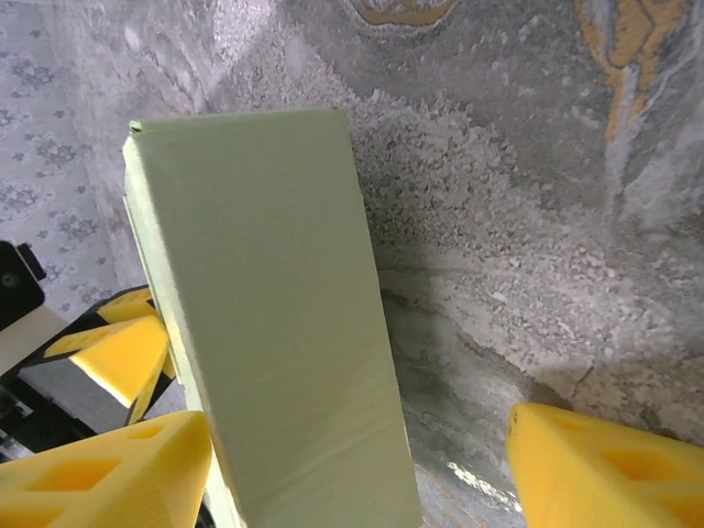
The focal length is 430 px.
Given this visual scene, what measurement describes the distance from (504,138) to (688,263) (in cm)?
3.8

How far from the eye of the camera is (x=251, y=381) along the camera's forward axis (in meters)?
0.079

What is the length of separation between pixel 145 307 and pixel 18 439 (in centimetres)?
8.4

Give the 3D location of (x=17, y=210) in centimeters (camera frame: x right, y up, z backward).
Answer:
(-49.3, 7.9, -62.3)

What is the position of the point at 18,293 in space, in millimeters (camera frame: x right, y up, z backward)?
(-184, -16, -234)

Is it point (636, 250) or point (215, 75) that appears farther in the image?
point (215, 75)

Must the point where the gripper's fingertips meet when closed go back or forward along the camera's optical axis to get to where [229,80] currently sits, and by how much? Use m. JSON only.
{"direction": "forward", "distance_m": 0.081}

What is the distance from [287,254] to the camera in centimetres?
8.0

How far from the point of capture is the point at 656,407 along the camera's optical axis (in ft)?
0.241

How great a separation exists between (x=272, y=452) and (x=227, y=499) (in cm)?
1.5

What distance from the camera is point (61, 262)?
0.653 metres

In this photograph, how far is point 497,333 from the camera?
9.7cm

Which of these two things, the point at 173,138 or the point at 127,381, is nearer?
the point at 173,138

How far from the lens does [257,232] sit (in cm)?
7.7

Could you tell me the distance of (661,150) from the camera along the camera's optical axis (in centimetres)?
6.3

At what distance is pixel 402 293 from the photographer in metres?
0.121

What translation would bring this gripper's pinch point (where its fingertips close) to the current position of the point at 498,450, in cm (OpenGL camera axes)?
(3.5, -1.1, -1.3)

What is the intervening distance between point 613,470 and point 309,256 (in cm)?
6.0

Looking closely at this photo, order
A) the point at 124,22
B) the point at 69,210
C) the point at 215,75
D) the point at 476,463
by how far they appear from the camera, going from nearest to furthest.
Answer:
the point at 476,463, the point at 215,75, the point at 124,22, the point at 69,210

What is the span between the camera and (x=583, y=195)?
7.4cm

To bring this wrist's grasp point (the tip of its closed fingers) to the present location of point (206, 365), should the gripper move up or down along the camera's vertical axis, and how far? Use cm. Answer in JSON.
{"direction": "up", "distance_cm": 1.8}

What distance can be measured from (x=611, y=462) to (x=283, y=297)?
6.1 centimetres

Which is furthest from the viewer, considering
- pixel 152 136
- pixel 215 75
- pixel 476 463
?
pixel 215 75

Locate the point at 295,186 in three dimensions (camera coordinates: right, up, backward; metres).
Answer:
(-0.011, 0.015, -0.080)

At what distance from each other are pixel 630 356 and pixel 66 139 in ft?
2.587

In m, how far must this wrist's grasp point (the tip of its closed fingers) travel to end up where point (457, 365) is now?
0.032
